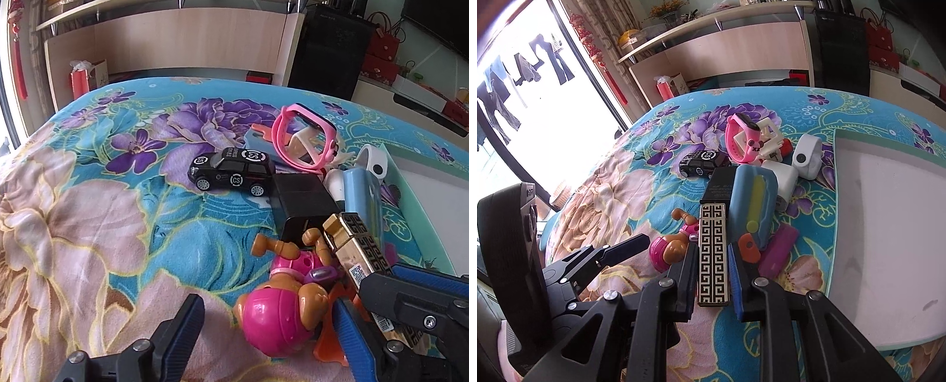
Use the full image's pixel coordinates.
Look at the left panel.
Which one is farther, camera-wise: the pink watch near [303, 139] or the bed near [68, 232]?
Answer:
The pink watch is the more distant one.
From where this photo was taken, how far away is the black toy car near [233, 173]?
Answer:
It's about 0.188 m away.
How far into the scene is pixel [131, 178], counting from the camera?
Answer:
Approximately 0.200 m.
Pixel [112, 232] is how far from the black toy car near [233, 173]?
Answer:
It's about 0.102 m.
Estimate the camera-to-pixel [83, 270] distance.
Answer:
The depth is 0.130 m.
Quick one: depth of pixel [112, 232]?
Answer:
0.154 m, roughly.
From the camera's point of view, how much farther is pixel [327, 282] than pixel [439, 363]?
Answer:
Just about 0.067 m.
